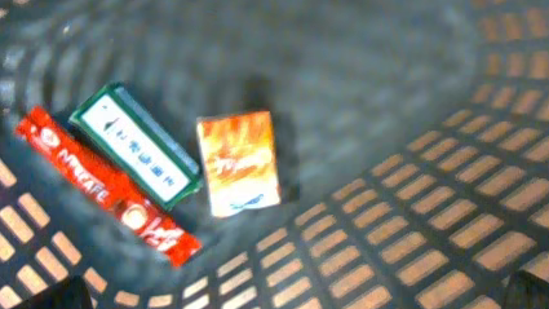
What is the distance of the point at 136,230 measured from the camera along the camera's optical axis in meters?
0.330

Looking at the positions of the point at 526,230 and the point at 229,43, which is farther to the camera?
the point at 229,43

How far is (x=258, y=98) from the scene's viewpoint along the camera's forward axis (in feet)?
1.093

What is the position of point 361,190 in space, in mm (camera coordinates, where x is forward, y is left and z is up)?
(322, -67, -28)

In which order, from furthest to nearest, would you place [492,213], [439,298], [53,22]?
[53,22] > [492,213] > [439,298]

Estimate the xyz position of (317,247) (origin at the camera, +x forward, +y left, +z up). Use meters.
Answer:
(0.293, -0.030, -0.065)

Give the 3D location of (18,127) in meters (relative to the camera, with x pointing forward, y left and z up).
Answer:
(0.308, 0.182, 0.019)

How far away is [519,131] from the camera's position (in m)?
0.273

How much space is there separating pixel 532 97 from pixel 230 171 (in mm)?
222

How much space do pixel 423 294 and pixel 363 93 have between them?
178 millimetres

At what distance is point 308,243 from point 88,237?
0.559ft

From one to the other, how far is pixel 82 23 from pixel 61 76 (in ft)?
0.135

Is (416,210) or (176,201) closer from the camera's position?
(416,210)

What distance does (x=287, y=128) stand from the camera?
34.1 cm

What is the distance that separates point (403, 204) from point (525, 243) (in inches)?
3.44

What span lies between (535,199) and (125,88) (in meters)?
0.281

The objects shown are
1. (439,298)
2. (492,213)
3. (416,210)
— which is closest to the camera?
(439,298)

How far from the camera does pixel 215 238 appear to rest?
0.351m

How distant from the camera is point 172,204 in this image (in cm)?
31.1

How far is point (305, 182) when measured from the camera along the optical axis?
1.156 ft

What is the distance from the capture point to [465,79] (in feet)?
1.134

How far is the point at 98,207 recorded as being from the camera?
33.2cm

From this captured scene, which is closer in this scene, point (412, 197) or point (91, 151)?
point (412, 197)
